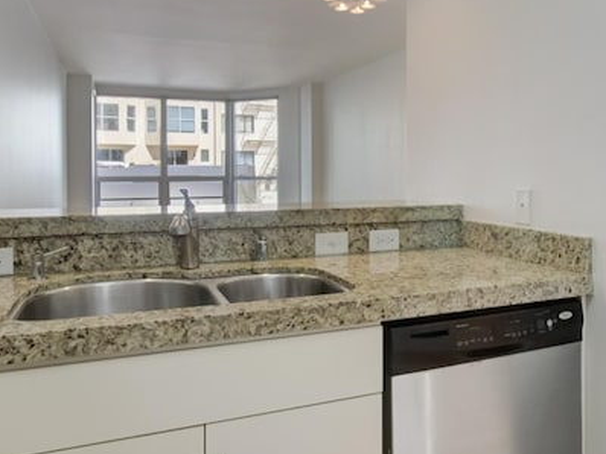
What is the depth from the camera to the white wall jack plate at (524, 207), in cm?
162.0
